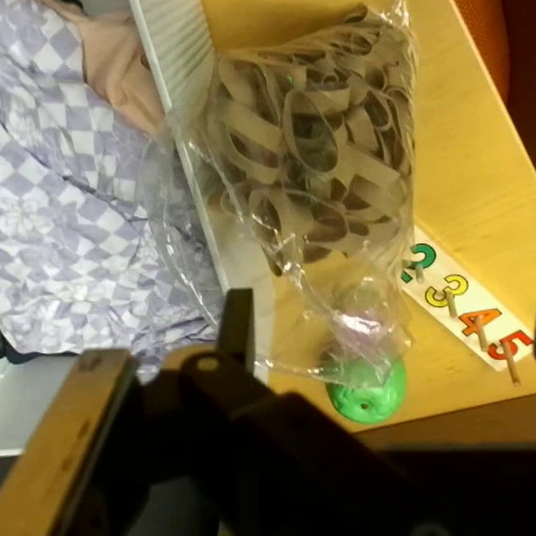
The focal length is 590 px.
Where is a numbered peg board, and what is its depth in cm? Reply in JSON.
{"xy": [447, 275], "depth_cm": 54.0}
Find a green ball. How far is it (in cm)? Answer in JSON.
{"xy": [365, 404], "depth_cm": 55.1}
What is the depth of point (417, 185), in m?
0.505
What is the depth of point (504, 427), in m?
0.604
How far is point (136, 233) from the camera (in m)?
0.418
